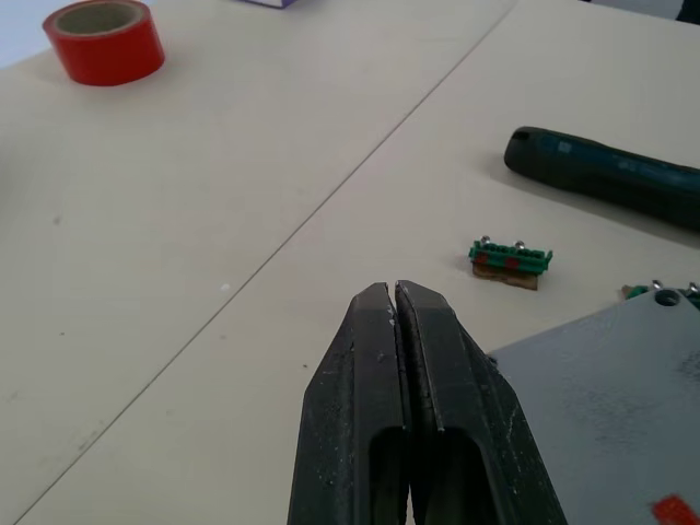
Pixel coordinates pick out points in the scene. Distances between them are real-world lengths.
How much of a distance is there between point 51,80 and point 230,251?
33.4cm

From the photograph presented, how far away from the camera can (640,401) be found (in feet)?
0.464

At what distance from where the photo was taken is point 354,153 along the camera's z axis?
358 millimetres

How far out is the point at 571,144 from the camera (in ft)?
0.999

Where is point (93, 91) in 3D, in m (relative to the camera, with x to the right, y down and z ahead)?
(-0.263, -0.169, 0.432)

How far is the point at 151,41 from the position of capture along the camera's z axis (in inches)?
17.22

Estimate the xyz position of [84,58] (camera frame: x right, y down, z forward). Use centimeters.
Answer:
(-25.8, -19.2, 41.0)

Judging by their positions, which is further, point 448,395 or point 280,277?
point 280,277

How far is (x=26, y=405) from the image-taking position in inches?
8.79

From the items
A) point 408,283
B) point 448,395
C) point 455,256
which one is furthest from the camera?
point 455,256

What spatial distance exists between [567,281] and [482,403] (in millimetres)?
238

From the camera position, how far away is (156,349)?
244 mm

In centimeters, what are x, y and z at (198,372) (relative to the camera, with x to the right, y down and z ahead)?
(-8.4, 6.3, 23.5)

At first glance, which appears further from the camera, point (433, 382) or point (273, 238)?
point (273, 238)

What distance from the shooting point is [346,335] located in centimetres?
7.6

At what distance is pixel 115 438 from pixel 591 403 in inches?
8.46

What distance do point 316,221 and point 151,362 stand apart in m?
0.139

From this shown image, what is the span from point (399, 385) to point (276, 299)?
0.688ft

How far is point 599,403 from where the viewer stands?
14.3cm

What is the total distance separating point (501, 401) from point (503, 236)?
0.816ft

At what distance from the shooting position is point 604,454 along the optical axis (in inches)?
5.17

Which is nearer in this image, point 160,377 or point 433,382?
point 433,382

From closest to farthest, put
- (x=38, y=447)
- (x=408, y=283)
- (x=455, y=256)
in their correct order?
(x=408, y=283) < (x=38, y=447) < (x=455, y=256)
